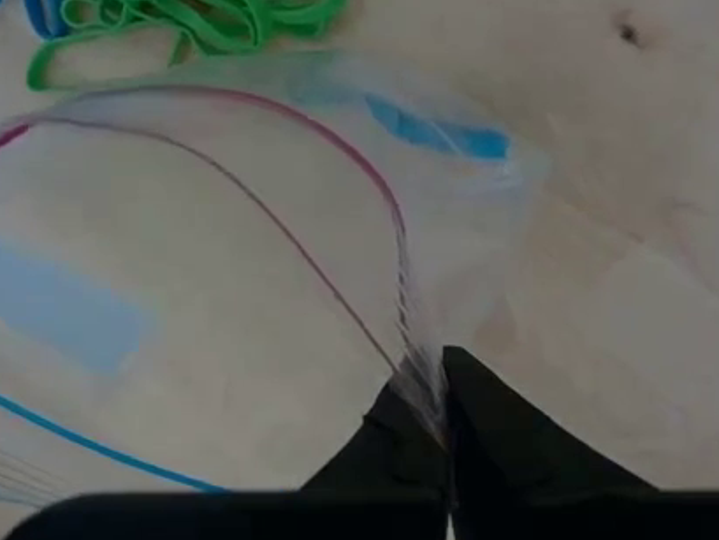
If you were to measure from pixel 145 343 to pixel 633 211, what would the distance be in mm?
230

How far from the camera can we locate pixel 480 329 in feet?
0.752

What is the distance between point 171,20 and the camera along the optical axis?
0.700 feet

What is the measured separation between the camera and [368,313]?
0.792 feet

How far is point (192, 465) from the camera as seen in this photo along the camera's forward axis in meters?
0.309

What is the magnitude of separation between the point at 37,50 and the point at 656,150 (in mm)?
245

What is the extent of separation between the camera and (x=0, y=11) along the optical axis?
0.243 meters

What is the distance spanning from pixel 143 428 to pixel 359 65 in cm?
22.2

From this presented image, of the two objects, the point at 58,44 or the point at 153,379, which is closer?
the point at 58,44

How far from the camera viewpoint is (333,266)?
238 millimetres

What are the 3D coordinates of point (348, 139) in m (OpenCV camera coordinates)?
(-0.004, -0.049, 0.215)

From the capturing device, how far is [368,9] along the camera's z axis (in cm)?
19.7

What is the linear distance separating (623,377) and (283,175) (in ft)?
0.513

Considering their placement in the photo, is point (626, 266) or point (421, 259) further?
point (421, 259)

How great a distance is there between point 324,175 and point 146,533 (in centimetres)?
19.5

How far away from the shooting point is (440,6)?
0.190 meters

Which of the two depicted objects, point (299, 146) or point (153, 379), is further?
point (153, 379)

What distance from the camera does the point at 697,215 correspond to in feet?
0.615

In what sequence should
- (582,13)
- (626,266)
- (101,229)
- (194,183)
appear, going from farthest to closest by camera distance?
1. (101,229)
2. (194,183)
3. (626,266)
4. (582,13)

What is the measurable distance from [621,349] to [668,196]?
2.43 inches

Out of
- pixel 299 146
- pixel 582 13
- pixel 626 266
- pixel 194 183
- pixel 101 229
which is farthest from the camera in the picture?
pixel 101 229

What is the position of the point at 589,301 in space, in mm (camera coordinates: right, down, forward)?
(88, 12, 211)

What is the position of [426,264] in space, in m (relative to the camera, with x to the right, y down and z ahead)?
(0.027, -0.002, 0.224)
